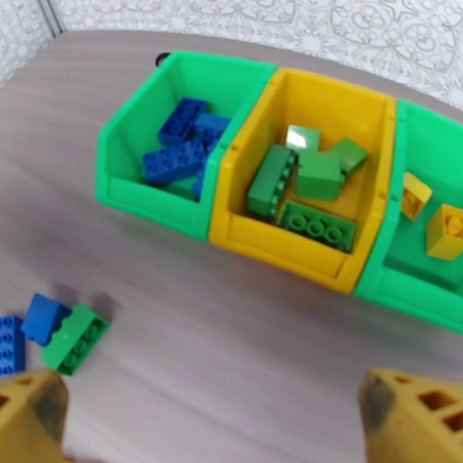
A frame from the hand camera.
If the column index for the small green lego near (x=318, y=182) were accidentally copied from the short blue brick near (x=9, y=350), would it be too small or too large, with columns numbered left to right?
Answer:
too small
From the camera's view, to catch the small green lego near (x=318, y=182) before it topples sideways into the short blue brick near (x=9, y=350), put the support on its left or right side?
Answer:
left
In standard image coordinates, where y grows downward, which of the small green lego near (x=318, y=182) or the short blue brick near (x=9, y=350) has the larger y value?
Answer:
the short blue brick
